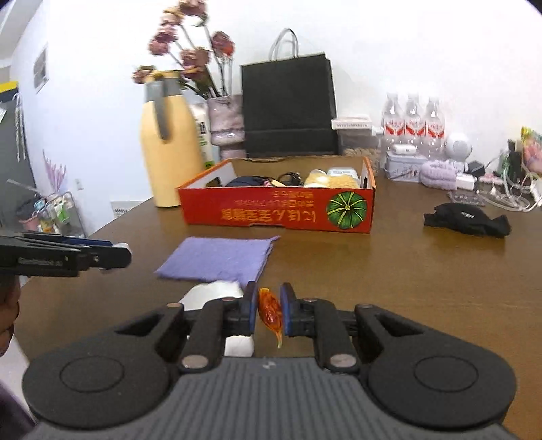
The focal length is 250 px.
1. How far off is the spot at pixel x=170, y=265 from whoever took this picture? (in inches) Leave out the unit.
13.0
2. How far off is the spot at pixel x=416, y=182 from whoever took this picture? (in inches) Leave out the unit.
21.5
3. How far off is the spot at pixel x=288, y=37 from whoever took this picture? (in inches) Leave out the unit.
23.5
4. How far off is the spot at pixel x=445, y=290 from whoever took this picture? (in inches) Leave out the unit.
9.0
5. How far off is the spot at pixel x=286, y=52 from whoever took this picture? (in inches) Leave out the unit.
24.7
